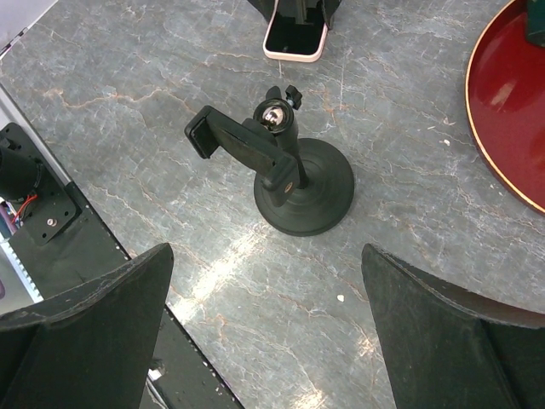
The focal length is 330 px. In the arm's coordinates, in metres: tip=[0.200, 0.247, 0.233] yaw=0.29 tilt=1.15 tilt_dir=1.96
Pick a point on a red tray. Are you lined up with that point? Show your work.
Red tray: pixel (506, 70)
Where the gripper would land, going straight down: (311, 279)
Error right in the picture ≈ 0.222 m
Error up in the picture ≈ 0.217 m
Picture right, in the arm's axes = (cos(yaw), sin(yaw)) = (cos(0.29), sin(0.29)) = (0.958, 0.286)
Picture up, in the arm's axes = (-sin(yaw), cos(yaw)) = (-0.286, 0.958)
Move = error right * picture right + error up * picture up = 0.222 * (0.958, 0.286) + 0.217 * (-0.286, 0.958) = (0.151, 0.271) m
Goal = tip + move = (0.200, 0.247) + (0.151, 0.271) = (0.351, 0.518) m
Distance to move = sqrt(0.151^2 + 0.271^2) = 0.310 m
Lined up (within 0.02 m)? 0.310 >= 0.02, so no
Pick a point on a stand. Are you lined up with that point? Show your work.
Stand: pixel (295, 169)
Where the gripper would land, going straight down: (311, 279)
Error right in the picture ≈ 0.010 m, after correcting for the viewing angle (in raw pixels, the point is left of the landing spot)
Error up in the picture ≈ 0.052 m
Picture right, in the arm's axes = (cos(yaw), sin(yaw)) = (cos(0.29), sin(0.29)) = (0.958, 0.286)
Picture up, in the arm's axes = (-sin(yaw), cos(yaw)) = (-0.286, 0.958)
Move = error right * picture right + error up * picture up = 0.010 * (0.958, 0.286) + 0.052 * (-0.286, 0.958) = (-0.005, 0.053) m
Goal = tip + move = (0.200, 0.247) + (-0.005, 0.053) = (0.195, 0.300) m
Distance to move = sqrt((-0.005)^2 + 0.053^2) = 0.053 m
Lined up (within 0.02 m)? 0.053 >= 0.02, so no
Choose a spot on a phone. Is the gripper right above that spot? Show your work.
Phone: pixel (295, 36)
Where the gripper would land, going straight down: (311, 279)
Error right in the picture ≈ -0.005 m
Error up in the picture ≈ 0.296 m
Picture right, in the arm's axes = (cos(yaw), sin(yaw)) = (cos(0.29), sin(0.29)) = (0.958, 0.286)
Picture up, in the arm's axes = (-sin(yaw), cos(yaw)) = (-0.286, 0.958)
Move = error right * picture right + error up * picture up = -0.005 * (0.958, 0.286) + 0.296 * (-0.286, 0.958) = (-0.089, 0.282) m
Goal = tip + move = (0.200, 0.247) + (-0.089, 0.282) = (0.111, 0.529) m
Distance to move = sqrt((-0.089)^2 + 0.282^2) = 0.296 m
Lined up (within 0.02 m)? 0.296 >= 0.02, so no
